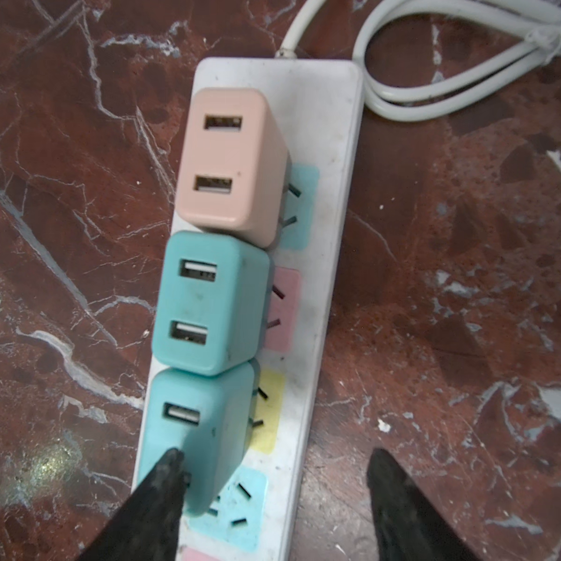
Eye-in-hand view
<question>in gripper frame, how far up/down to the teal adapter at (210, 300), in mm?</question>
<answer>40 mm up</answer>
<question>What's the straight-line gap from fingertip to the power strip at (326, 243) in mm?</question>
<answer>approximately 80 mm</answer>
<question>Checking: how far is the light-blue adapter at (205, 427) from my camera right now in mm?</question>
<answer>approximately 97 mm</answer>
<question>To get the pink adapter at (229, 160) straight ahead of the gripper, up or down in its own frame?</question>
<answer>up</answer>
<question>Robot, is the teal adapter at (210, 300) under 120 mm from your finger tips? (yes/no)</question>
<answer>yes</answer>
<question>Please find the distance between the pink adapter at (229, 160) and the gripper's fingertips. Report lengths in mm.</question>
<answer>approximately 86 mm</answer>
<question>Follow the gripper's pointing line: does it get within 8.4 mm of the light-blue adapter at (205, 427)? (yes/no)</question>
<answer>no</answer>
